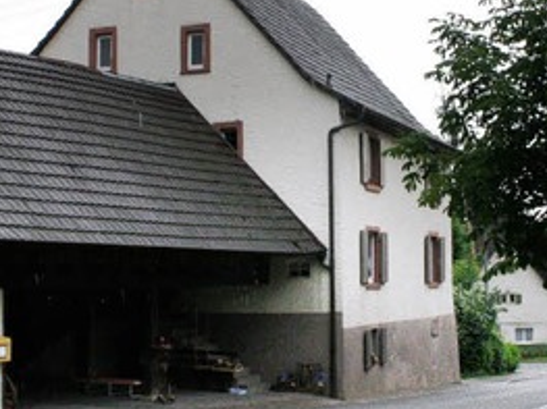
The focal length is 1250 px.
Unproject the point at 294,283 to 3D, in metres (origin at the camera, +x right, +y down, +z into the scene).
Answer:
(0.47, 1.79, 28.51)

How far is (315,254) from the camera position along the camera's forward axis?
27.9 metres

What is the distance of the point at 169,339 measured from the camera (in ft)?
86.9

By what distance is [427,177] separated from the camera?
48.2 feet

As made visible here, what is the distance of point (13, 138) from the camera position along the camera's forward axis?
2296cm

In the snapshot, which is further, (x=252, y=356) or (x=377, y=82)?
(x=377, y=82)

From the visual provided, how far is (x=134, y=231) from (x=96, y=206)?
32.3 inches

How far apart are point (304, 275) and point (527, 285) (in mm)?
44614

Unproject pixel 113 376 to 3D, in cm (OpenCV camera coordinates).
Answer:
(-332, 357, 2608)

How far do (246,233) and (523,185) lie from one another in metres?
12.3

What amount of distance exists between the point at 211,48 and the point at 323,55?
11.5ft

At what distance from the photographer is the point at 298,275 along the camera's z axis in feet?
93.4

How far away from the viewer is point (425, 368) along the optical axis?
112ft

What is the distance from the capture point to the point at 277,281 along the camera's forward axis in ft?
94.1

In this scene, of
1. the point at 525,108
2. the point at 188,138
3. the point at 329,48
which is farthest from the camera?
the point at 329,48

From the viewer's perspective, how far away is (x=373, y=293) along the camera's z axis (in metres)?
30.2

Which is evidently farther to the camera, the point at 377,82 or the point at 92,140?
the point at 377,82

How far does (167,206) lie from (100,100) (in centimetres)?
368

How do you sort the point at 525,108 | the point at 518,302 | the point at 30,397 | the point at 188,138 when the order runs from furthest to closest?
the point at 518,302
the point at 188,138
the point at 30,397
the point at 525,108

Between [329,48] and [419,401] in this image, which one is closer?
[419,401]

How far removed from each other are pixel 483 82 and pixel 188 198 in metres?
12.4

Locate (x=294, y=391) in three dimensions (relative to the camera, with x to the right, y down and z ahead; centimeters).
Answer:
(46, 416, 2807)

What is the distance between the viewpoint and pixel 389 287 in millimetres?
31611
